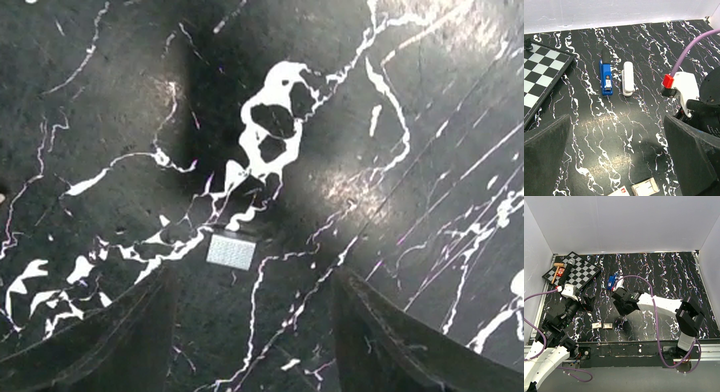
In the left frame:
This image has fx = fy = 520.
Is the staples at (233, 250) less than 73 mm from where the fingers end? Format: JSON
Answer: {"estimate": true}
